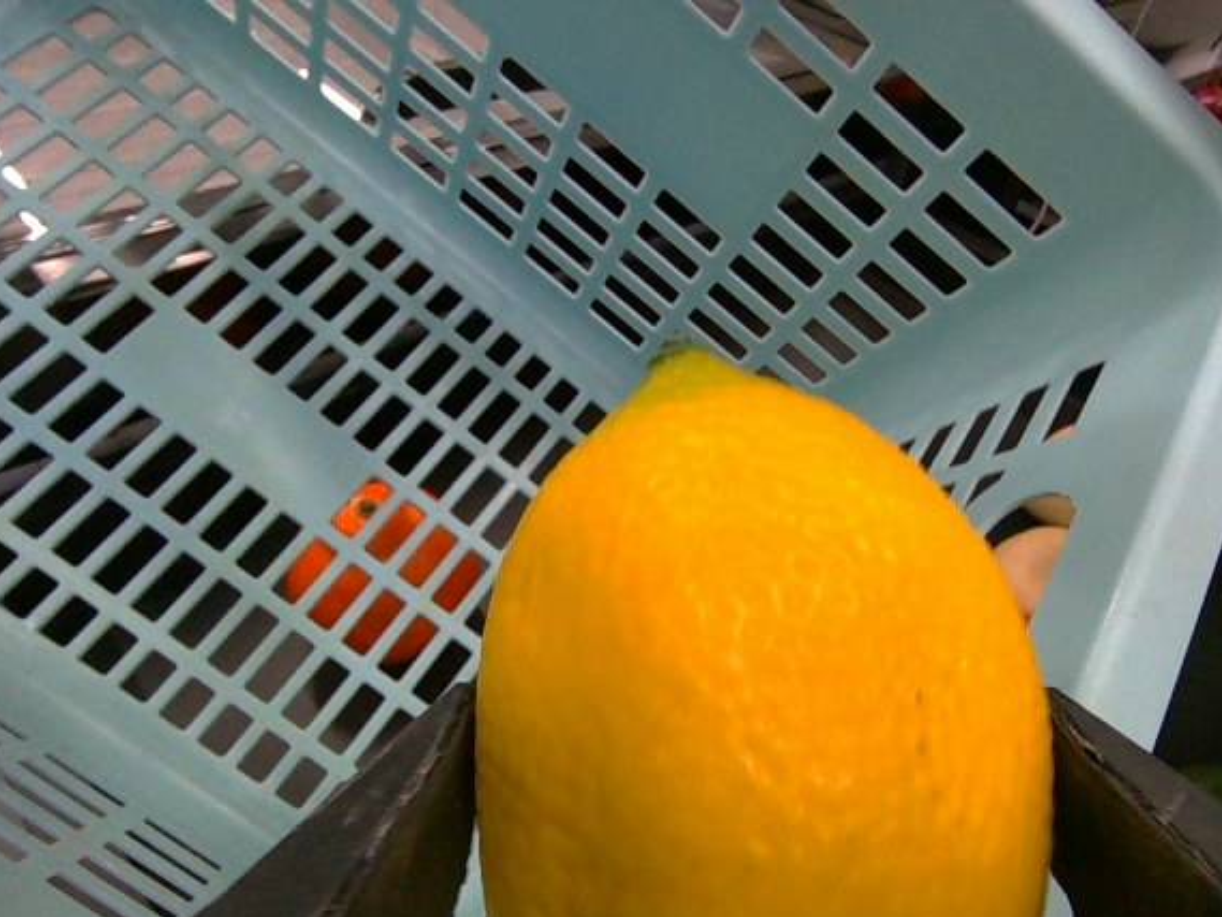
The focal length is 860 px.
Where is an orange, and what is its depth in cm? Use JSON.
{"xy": [376, 492], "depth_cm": 30.4}
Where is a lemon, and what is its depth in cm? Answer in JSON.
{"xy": [767, 735], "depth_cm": 7.2}
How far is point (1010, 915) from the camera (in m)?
0.078
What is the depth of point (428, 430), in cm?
32.9
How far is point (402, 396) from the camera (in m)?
0.309
